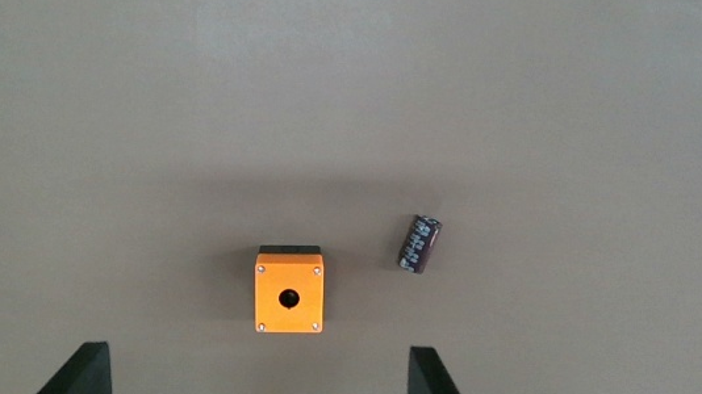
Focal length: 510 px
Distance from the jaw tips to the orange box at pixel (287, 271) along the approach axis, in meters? 0.365 m
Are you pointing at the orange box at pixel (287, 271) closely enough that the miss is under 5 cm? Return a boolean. False
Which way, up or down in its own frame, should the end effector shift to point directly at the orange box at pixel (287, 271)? Down
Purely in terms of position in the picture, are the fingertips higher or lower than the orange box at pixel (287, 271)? Lower
